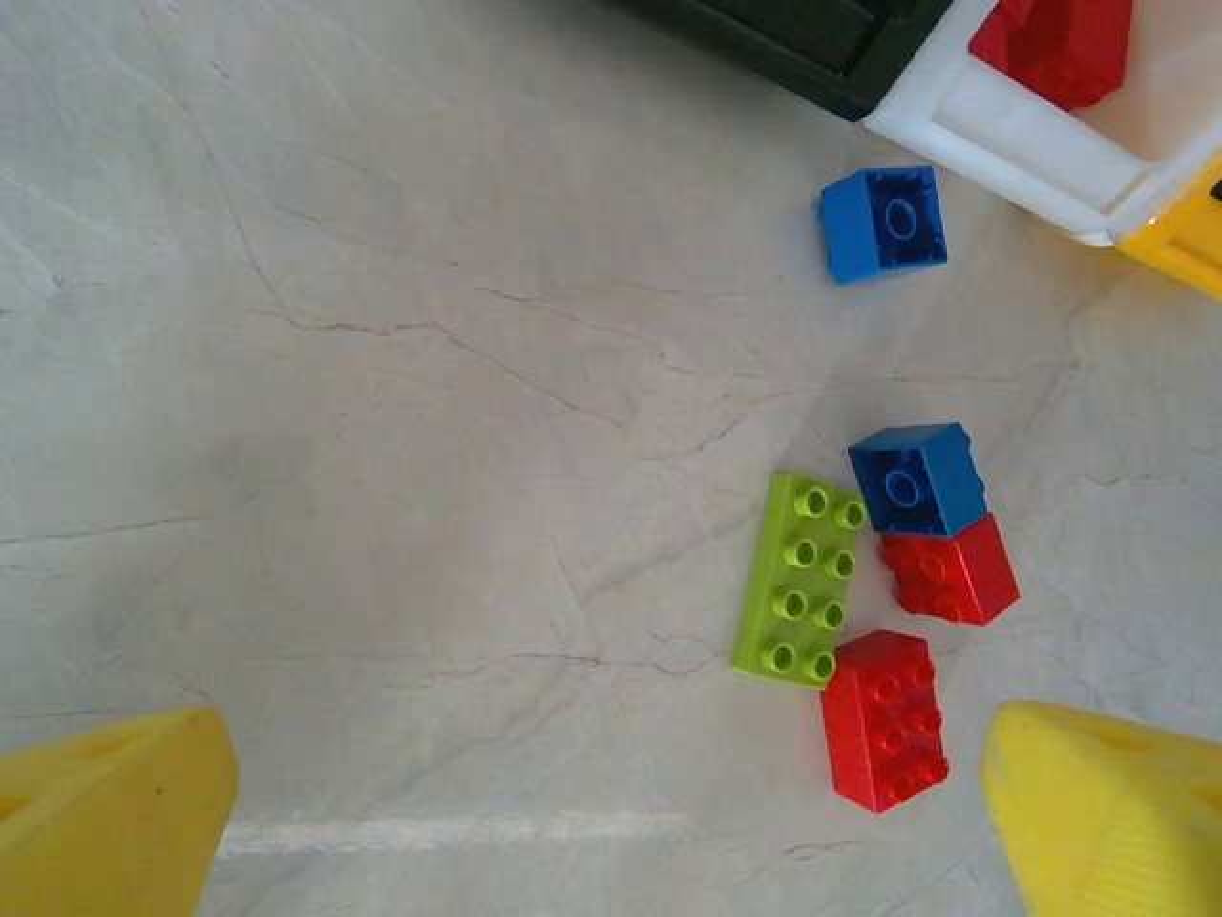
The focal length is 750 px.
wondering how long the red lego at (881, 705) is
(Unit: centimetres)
About 5.3 centimetres
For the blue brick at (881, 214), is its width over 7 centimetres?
No
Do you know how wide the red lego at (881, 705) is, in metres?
About 0.036 metres
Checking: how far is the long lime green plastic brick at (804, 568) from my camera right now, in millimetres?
About 227 millimetres
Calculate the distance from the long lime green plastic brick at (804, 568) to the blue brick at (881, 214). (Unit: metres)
About 0.113 metres
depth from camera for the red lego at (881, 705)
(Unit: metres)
About 0.232 metres
